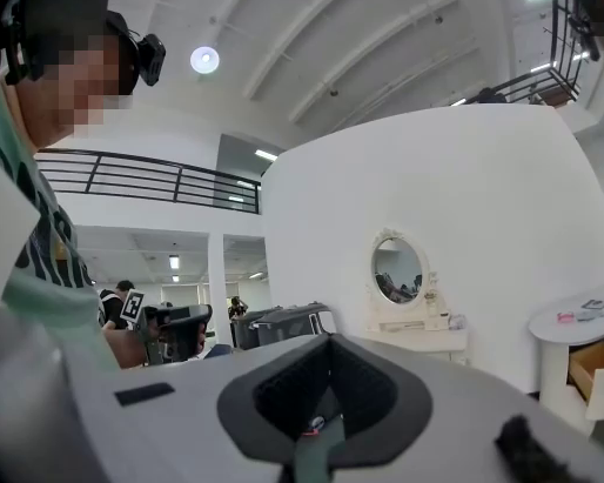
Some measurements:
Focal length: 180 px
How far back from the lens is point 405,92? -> 373 cm
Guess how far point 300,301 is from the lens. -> 238 cm
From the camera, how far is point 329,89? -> 402 cm
